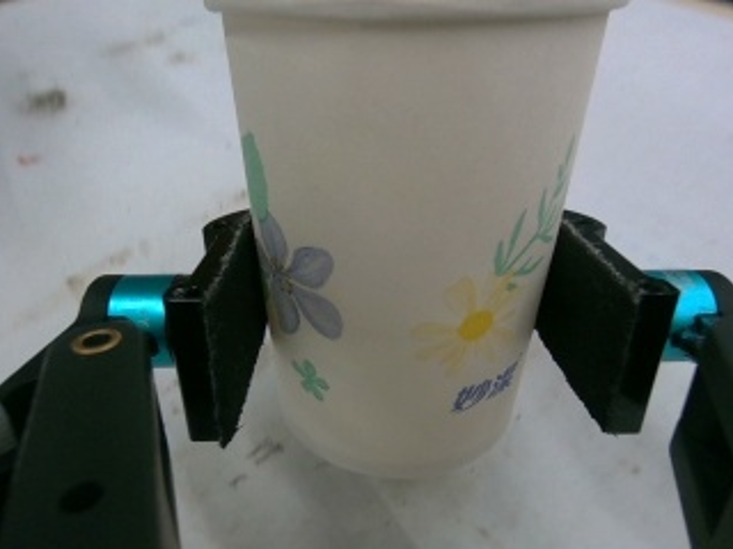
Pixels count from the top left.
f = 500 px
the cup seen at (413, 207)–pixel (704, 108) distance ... 235 millimetres
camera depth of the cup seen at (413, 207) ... 61 millimetres
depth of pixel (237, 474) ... 127 millimetres
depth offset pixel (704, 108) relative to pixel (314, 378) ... 147 millimetres
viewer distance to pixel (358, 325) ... 71 millimetres
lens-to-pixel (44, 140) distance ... 238 millimetres
